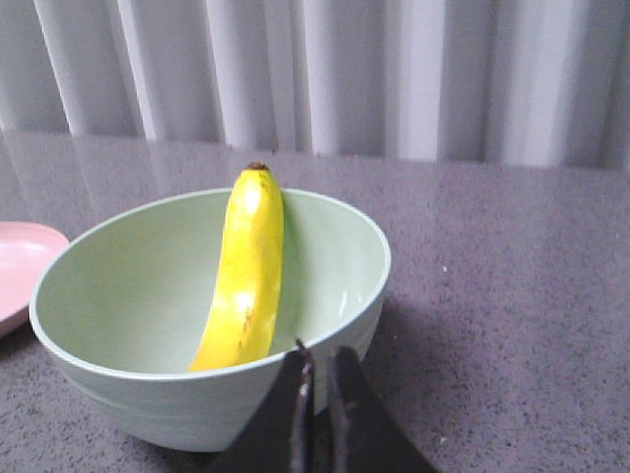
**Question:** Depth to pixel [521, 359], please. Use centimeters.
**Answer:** 36.4 cm

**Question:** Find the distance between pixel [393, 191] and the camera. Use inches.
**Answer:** 24.1 in

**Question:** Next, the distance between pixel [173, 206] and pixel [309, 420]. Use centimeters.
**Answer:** 32.2 cm

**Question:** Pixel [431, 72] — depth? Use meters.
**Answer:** 0.653 m

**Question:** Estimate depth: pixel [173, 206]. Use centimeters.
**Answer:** 38.9 cm

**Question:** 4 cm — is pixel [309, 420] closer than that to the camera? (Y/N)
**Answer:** N

